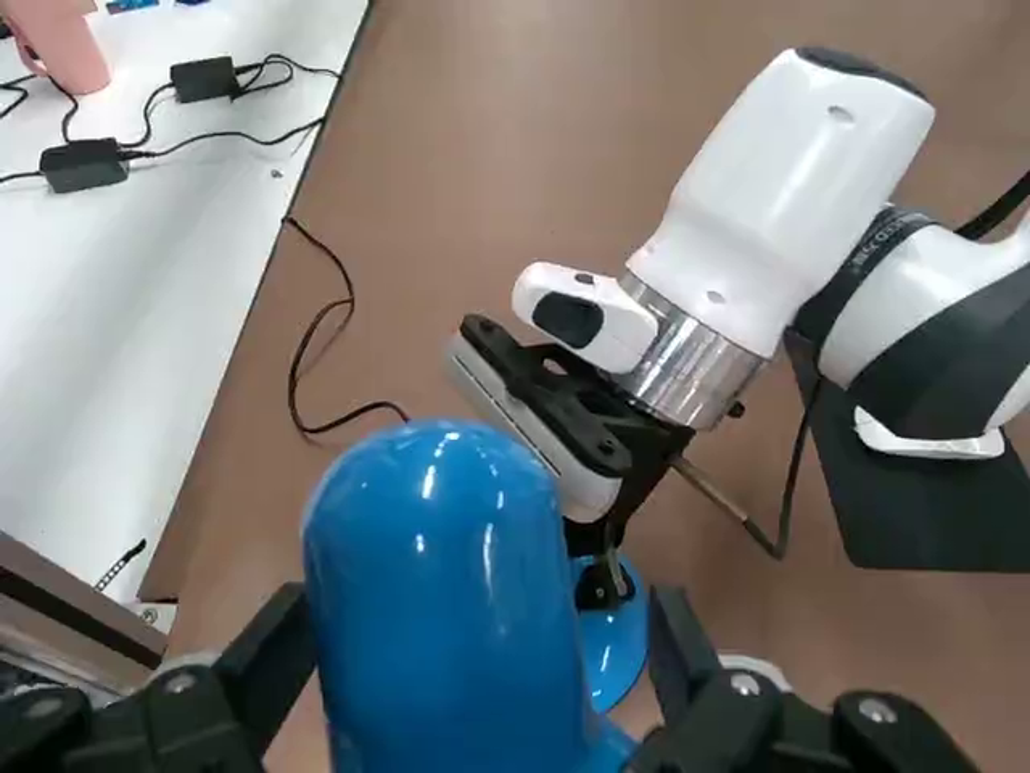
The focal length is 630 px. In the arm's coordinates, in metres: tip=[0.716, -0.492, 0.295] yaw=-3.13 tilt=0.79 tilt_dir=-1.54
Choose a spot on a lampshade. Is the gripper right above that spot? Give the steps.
Lampshade: pixel (436, 596)
Spot straight below the gripper: (484, 598)
Gap right in the picture ≈ -0.006 m
Gap up in the picture ≈ -0.012 m
Picture right, in the arm's axes = (cos(yaw), sin(yaw)) = (cos(-3.13), sin(-3.13)) = (-1.000, -0.012)
Picture up, in the arm's axes = (-sin(yaw), cos(yaw)) = (0.012, -1.000)
Move = gap right × picture right + gap up × picture up = -0.006 × (-1.000, -0.012) + (-0.012) × (0.012, -1.000) = (0.006, 0.012) m
Target = tip + move = (0.716, -0.492) + (0.006, 0.012) = (0.722, -0.480) m
Length of the move = √(0.006² + 0.012²) = 0.013 m
Lined up (within 0.02 m)? 0.013 < 0.02, so yes
